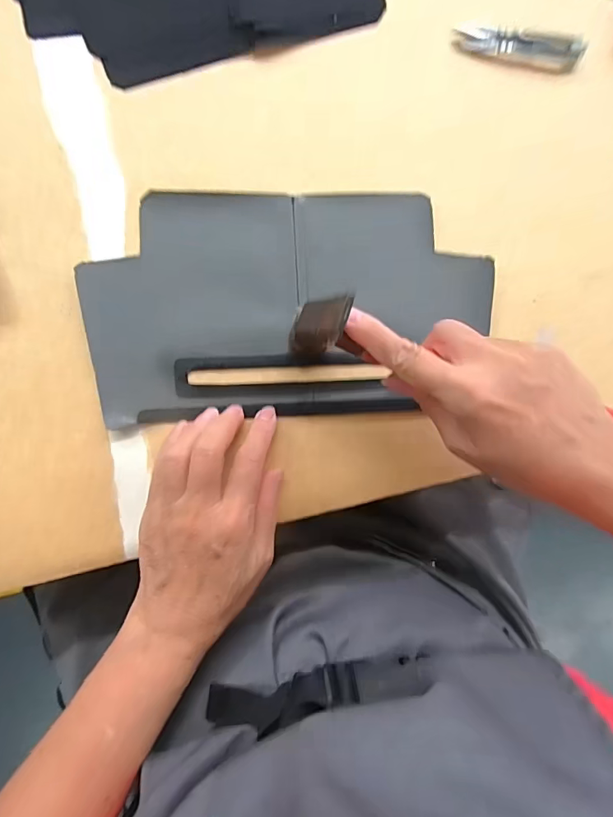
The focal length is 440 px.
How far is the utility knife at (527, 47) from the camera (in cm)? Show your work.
Edges: (452, 40), (583, 56)
Real size across the view: about 10.4 cm
Apparent size = sqrt((583 - 452)^2 + (56 - 40)^2) = 132 px
Depth = focal length * real size / apparent size = 440 * 10.4 / 132 = 34.7 cm
